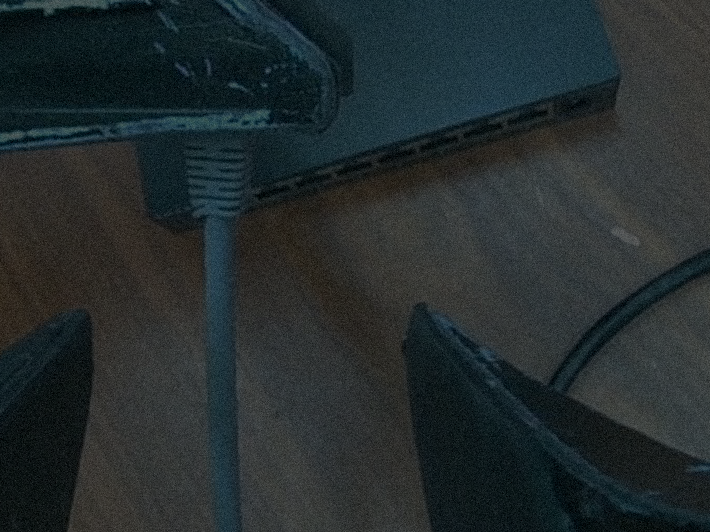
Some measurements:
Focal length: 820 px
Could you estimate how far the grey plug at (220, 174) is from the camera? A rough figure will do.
approximately 6 inches

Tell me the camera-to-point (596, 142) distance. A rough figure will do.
approximately 11 inches

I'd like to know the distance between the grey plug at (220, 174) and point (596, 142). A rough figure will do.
approximately 6 inches

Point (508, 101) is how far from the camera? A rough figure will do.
approximately 10 inches

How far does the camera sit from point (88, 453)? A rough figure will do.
approximately 11 inches

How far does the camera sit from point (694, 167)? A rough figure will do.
approximately 11 inches

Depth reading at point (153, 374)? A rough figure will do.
approximately 11 inches

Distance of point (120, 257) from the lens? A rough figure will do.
approximately 12 inches

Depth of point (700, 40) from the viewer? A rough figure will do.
approximately 11 inches

